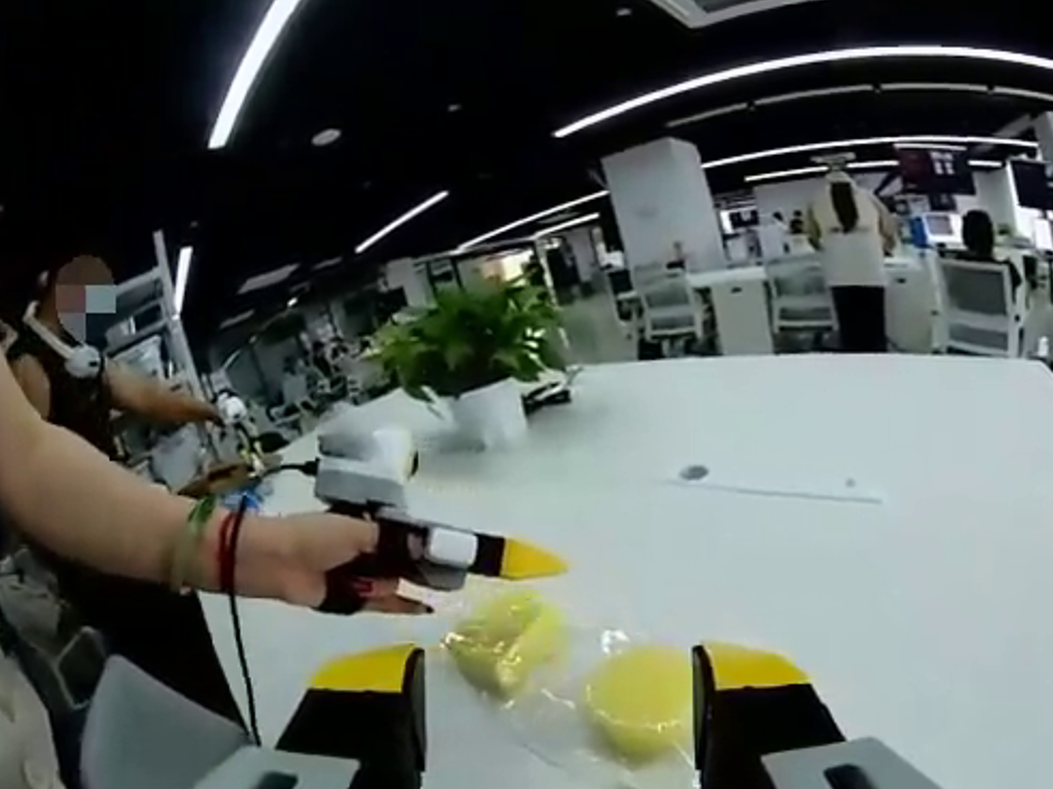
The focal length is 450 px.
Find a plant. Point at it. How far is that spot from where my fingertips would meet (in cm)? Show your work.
Where the fingertips would meet: at (595, 637), depth ≈ 12.8 cm
Plant: at (481, 337), depth ≈ 80.1 cm
Ahead = object depth - fingertip depth = 80.1 - 12.8 = 67.3 cm
Right of the fingertips ≈ -15.2 cm
Down from the fingertips ≈ -26.5 cm
Total distance = √(ahead² + right² + down²) = √(67.3² + (-15.2)² + (-26.5)²) = 73.9 cm
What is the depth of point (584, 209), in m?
5.42
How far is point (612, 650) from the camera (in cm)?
35.9
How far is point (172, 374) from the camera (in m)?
1.66
